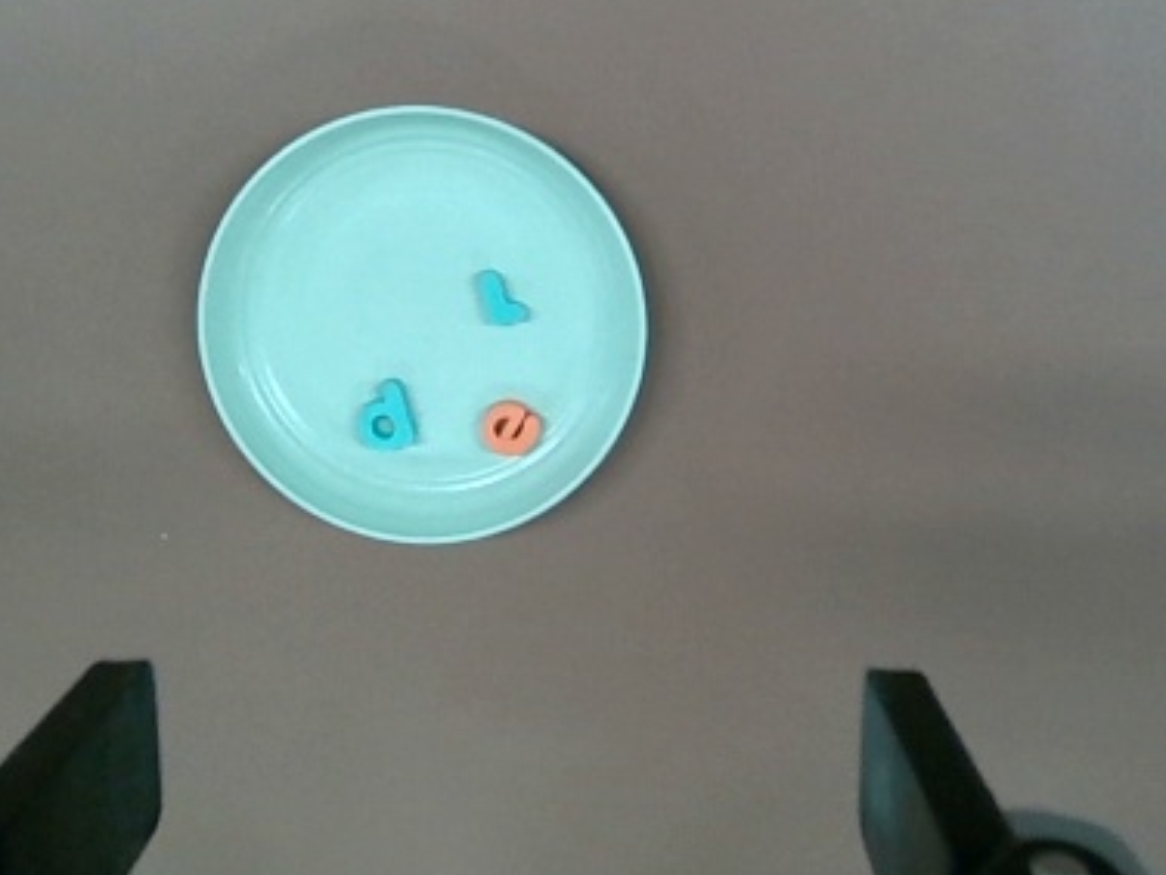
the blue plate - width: 19.9 centimeters.
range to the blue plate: 54.8 centimeters.
